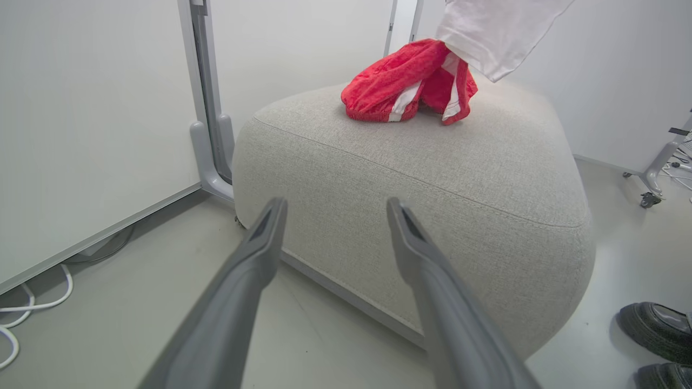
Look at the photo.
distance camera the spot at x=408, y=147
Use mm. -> 356 mm
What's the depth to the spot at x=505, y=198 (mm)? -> 295 mm
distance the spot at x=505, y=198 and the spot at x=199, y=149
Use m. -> 0.683 m
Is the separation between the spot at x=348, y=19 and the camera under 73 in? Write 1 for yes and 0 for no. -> 1
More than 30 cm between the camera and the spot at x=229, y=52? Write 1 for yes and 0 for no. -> 1
